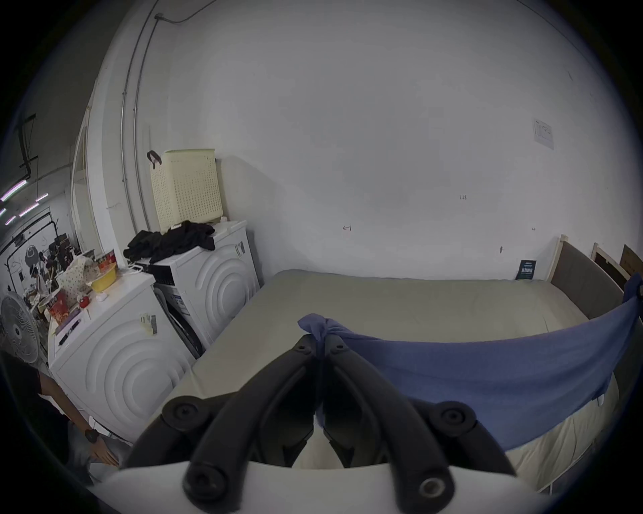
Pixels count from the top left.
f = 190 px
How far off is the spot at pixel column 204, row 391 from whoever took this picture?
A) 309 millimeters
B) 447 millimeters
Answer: B) 447 millimeters
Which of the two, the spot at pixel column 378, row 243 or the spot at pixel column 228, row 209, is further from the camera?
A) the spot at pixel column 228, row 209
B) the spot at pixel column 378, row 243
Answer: A) the spot at pixel column 228, row 209
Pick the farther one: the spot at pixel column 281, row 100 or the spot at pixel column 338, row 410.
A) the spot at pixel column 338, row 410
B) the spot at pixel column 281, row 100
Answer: B) the spot at pixel column 281, row 100
